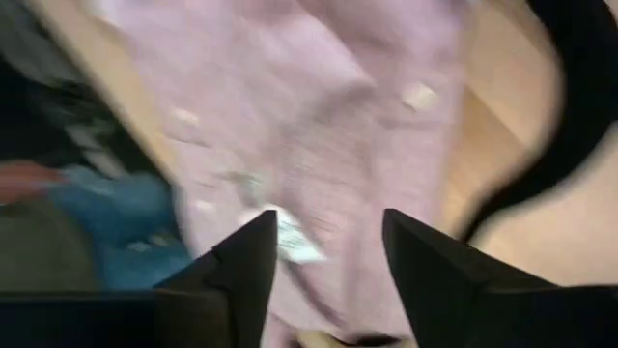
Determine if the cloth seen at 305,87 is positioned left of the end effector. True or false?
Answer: True.
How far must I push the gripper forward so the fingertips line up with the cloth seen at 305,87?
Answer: 146 mm.
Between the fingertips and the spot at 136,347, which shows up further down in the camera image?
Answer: The spot at 136,347.
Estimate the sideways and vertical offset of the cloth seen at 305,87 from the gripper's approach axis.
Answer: 13 mm left and 34 mm up.
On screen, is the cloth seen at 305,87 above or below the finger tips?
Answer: Above.
